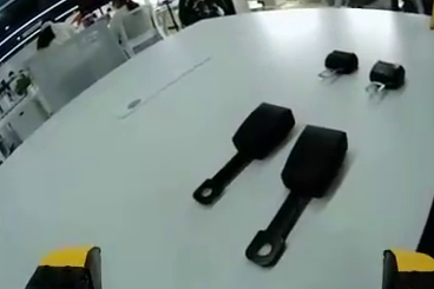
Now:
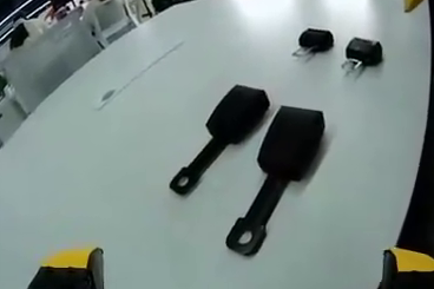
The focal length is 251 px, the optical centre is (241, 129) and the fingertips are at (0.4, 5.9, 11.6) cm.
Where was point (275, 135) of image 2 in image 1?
[299, 153]
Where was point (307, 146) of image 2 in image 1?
[330, 164]
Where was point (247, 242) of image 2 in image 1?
[266, 254]
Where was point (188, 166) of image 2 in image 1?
[212, 178]
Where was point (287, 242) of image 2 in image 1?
[306, 256]
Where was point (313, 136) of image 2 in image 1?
[336, 155]
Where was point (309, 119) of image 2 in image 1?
[333, 139]
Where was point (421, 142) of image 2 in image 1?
out of view
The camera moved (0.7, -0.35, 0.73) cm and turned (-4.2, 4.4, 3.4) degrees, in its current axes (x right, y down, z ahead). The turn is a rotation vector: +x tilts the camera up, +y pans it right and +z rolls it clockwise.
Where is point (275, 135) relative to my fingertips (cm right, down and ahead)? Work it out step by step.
Same point in image 1: (299, 153)
Lens distortion: small
With the camera's turn undone = (299, 153) rotated by (4.2, -4.4, -3.4) degrees = (280, 131)
Parallax in x = 280 − 275 = 5 px, too small to triangulate
Depth ≈ 24.1 cm
Right of the camera = (x − centre x) × depth / focal length = (275 − 241) × 24.1 / 251 = 3.3 cm
Down from the camera = (y − centre y) × depth / focal length = (135 − 129) × 24.1 / 251 = 0.6 cm
From the fingertips = (right, down, depth) − fingertips = (3.3, 0.6, 24.1) − (0.4, 5.9, 11.6) = (2.9, -5.3, 12.5) cm
Between the fingers? no
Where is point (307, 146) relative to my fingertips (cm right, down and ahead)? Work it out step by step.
Same point in image 1: (330, 164)
Lens distortion: small
With the camera's turn undone = (330, 164) rotated by (4.2, -4.4, -3.4) degrees = (310, 140)
Parallax in y = 140 − 146 = -6 px, too small to triangulate
Depth ≈ 22.7 cm
Right of the camera ≈ 6.2 cm
Down from the camera ≈ 1.5 cm
From the fingertips = (right, down, depth) − fingertips = (6.2, 1.5, 22.7) − (0.4, 5.9, 11.6) = (5.8, -4.4, 11.1) cm
Between the fingers? no
